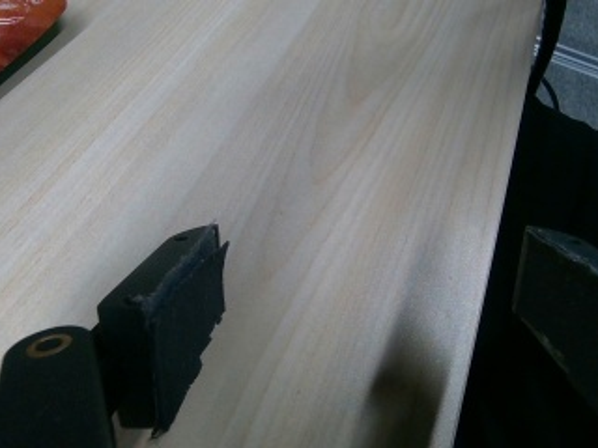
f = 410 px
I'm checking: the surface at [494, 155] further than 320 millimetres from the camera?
No
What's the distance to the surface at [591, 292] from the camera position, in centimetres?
Approx. 6.9 centimetres
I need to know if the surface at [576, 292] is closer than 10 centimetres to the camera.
Yes
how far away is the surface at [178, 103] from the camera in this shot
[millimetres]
Approx. 160 millimetres
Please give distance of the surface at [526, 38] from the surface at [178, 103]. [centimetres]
Approx. 16.8 centimetres
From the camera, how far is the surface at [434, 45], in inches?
Approx. 7.2 inches
